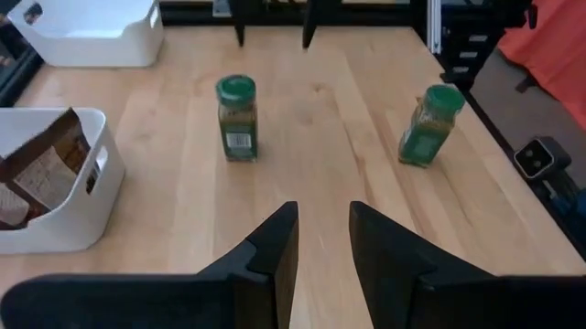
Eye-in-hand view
If the picture were gradually cropped from its right side, which of the green-lidded spice jar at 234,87 or the packet at 41,167 would survive longer? -> The packet.
If a visual-servo error is the green-lidded spice jar's pixel position minus the packet at 41,167's, does the x part of that error point left or right? -> Right.
Scrolling through this picture from its upper end, which of the green-lidded spice jar or the packet at 41,167 do you come across first? -> The green-lidded spice jar.
Sweeping your gaze down the frame from its upper edge, which would you notice first, the green-lidded spice jar or the packet at 41,167? -> The green-lidded spice jar.
